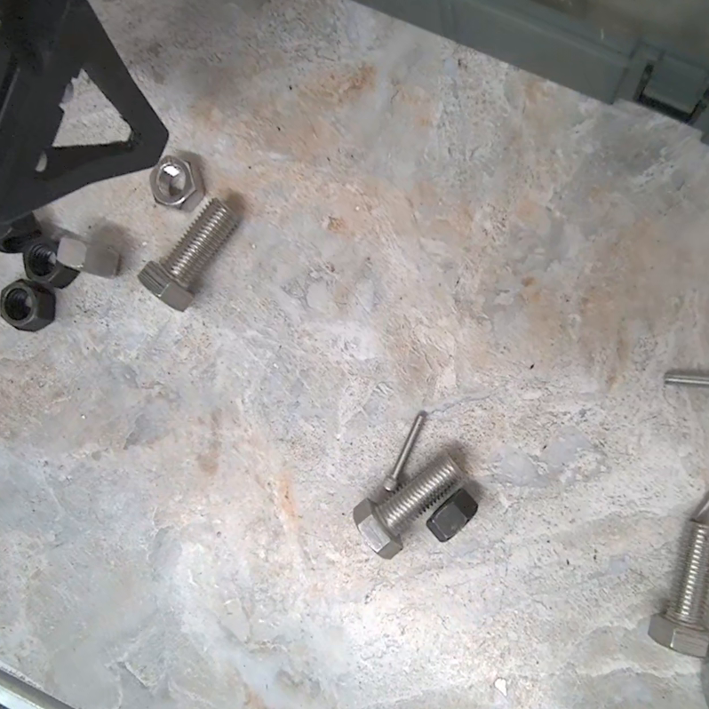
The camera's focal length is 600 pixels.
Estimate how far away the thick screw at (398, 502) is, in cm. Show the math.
True size ≈ 4.8 cm
Edges: (366, 541), (441, 454)
Apparent size = √((441 − 366)² + (541 − 454)²) = 115 px
Distance = focal length × true size ÷ apparent size = 600 × 4.8 ÷ 115 = 25.0 cm
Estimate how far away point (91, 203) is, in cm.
29.7
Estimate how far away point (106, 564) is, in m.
0.300
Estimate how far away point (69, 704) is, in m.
0.304
